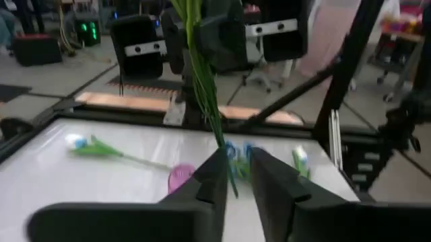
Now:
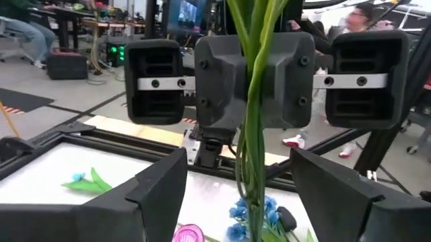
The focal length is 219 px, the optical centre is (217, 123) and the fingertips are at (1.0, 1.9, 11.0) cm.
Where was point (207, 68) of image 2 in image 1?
[174, 32]
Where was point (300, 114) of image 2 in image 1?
[241, 58]
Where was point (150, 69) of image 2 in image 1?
[131, 39]
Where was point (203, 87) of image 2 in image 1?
[172, 47]
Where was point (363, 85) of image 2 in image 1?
[282, 30]
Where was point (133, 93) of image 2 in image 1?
[123, 59]
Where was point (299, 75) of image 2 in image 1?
[233, 29]
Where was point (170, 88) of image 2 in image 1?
[149, 51]
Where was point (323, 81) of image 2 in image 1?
[255, 30]
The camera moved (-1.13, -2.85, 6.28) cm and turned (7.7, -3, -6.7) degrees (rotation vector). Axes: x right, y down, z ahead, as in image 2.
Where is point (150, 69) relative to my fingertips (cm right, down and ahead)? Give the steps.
Same point in image 1: (131, 39)
Lens distortion: small
Corrected for the turn = (131, 39) rotated by (-7.7, 3, 6.7) degrees = (155, 64)
Shift in x = 155 - 150 = 5 px, too small to triangulate
Depth ≈ 16.8 cm
Right of the camera = (x - centre x) × depth / focal length = (150 - 217) × 16.8 / 219 = -5.1 cm
Down from the camera = (y - centre y) × depth / focal length = (69 - 123) × 16.8 / 219 = -4.1 cm
Offset = (right, down, depth) - fingertips = (-5.1, -4.1, 16.8) - (1.0, 1.9, 11.0) = (-6.1, -6.0, 5.8) cm
Would closing now pinch that exact spot? no
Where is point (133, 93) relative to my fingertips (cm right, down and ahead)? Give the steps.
Same point in image 1: (123, 59)
Lens distortion: small
Corrected for the turn = (123, 59) rotated by (-7.7, 3, 6.7) degrees = (145, 82)
Shift in x = 145 - 133 = 12 px
Pixels from centre = 145 - 217 = -72 px
Depth = (focal length × move right - pixels from centre × move ahead) / shift = (219 × (-1.13) - (-72) × 6.28) / 12 = (-247.47 - (-452.16)) / 12 = 204.69 / 12 = 17.1 cm
Right of the camera = (x - centre x) × depth / focal length = (133 - 217) × 17.1 / 219 = -6.6 cm
Down from the camera = (y - centre y) × depth / focal length = (93 - 123) × 17.1 / 219 = -2.3 cm
Offset = (right, down, depth) - fingertips = (-6.6, -2.3, 17.1) - (1.0, 1.9, 11.0) = (-7.6, -4.2, 6.1) cm
Would closing now pinch that exact spot? no
